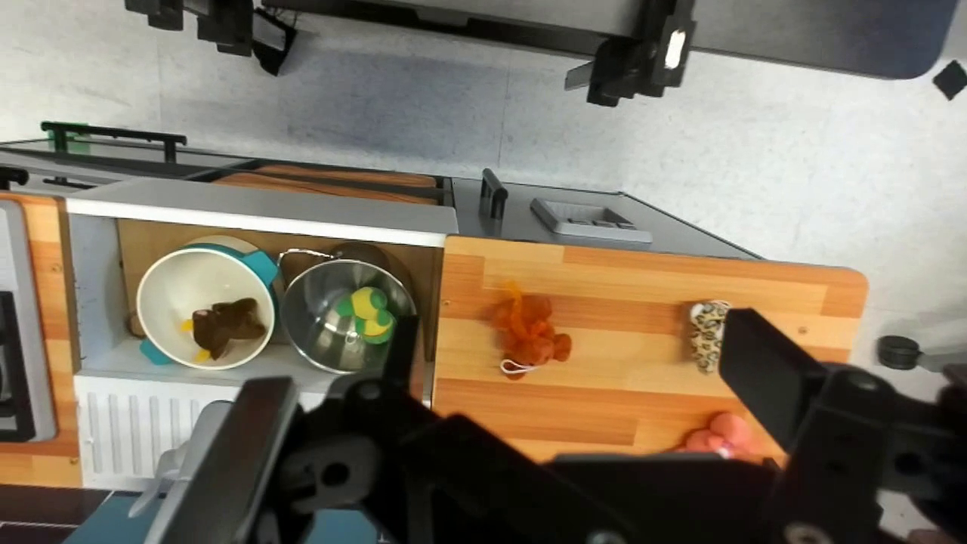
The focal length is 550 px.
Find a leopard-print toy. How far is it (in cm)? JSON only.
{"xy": [706, 314], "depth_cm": 48.0}
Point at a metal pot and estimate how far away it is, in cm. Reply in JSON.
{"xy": [360, 265], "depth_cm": 57.2}
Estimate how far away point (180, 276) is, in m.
0.571
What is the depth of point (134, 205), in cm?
49.9
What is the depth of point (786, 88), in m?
0.947
